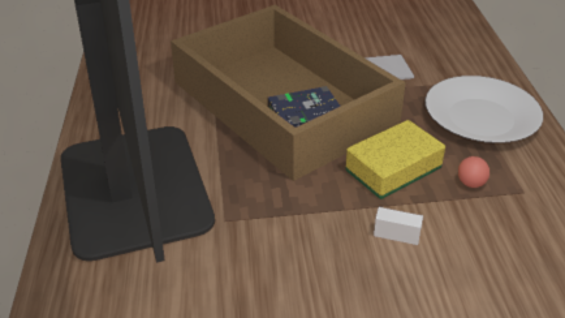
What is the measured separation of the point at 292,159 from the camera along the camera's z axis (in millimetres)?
895

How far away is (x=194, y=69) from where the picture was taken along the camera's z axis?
102.2 cm

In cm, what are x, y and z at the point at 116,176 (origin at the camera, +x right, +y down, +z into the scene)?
(-20.1, 2.1, 84.9)

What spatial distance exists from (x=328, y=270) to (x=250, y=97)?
10.48 inches

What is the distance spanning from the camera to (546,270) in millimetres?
799

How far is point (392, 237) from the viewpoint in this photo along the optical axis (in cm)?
83.4

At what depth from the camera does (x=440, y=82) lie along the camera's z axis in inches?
41.67

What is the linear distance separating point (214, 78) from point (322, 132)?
18.7 cm

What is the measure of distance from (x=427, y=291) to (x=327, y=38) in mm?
444

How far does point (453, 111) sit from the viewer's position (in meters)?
1.030

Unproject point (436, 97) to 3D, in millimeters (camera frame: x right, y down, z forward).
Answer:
(232, -93, 1038)

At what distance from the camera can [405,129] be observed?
3.078 feet

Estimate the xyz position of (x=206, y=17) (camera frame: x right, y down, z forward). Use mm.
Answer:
(-141, -261, 1270)

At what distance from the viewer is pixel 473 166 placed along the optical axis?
88.1cm

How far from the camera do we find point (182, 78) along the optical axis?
1068 millimetres

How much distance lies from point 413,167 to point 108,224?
38.4cm
